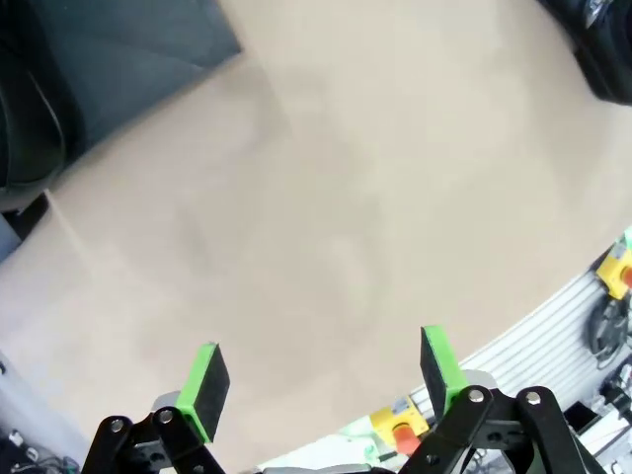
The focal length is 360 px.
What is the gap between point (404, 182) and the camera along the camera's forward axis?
0.304m

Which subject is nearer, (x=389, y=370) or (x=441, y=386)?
(x=441, y=386)

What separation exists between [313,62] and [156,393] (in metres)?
0.370

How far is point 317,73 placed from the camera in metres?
0.266

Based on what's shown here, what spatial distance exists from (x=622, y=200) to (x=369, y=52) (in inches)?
14.60

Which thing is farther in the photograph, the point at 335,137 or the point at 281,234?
the point at 281,234

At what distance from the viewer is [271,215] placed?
0.300m

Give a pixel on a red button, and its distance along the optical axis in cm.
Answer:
(399, 434), 49.4 cm

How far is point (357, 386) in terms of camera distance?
372 mm

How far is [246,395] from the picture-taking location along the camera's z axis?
1.184 ft

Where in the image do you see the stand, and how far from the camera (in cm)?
[128,50], 18.2 cm

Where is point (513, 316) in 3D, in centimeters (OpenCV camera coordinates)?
(22.7, 8.6, 37.0)

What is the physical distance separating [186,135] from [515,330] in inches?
22.77

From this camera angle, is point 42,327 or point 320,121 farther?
point 42,327

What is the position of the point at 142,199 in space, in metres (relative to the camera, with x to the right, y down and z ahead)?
(-0.152, -0.037, 0.282)

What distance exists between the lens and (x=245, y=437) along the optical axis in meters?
0.383

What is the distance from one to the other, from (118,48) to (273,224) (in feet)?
0.613

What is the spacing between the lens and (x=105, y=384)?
33.9 cm

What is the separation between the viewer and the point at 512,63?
0.276 m
